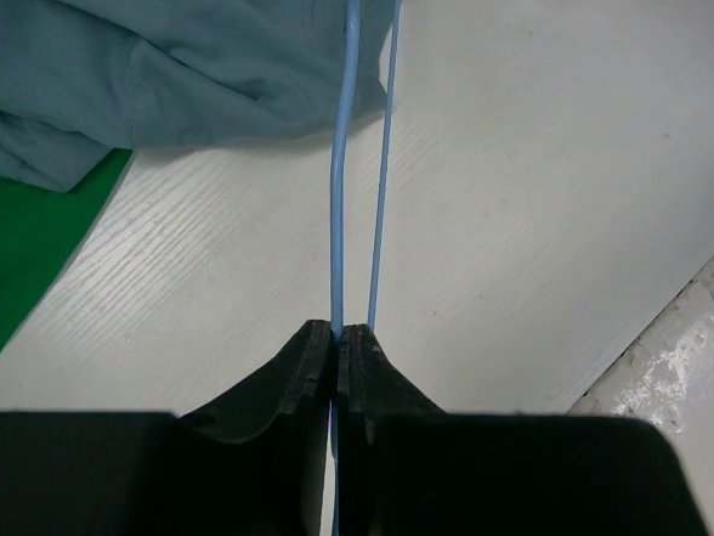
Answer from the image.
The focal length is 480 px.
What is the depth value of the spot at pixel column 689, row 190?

I'd say 364 millimetres.

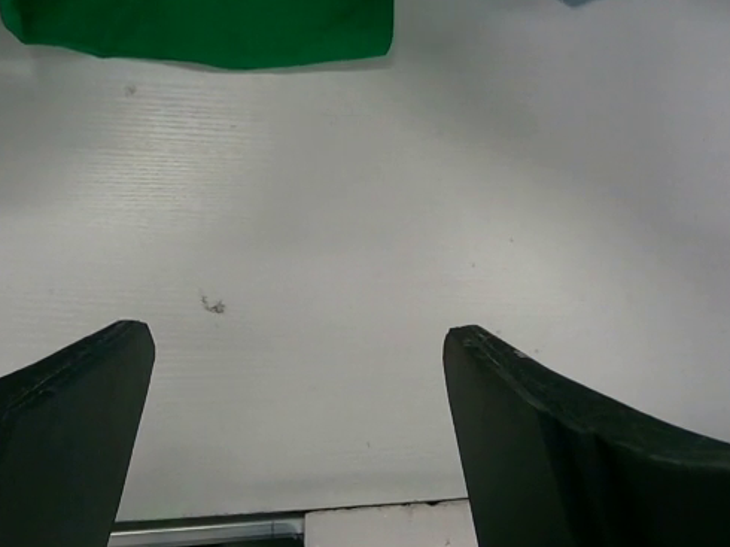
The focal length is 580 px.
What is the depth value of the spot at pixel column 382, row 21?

I'd say 431 millimetres.

